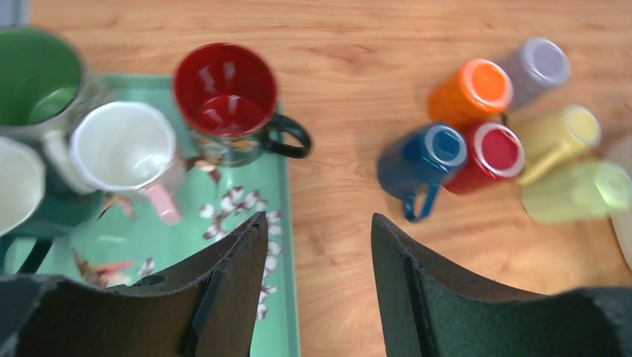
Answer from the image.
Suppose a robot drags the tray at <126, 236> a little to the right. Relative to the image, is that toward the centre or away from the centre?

toward the centre

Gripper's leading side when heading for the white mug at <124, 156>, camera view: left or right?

left

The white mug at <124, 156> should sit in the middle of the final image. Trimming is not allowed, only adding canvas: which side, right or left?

left

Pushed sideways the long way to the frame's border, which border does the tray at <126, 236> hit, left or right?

right

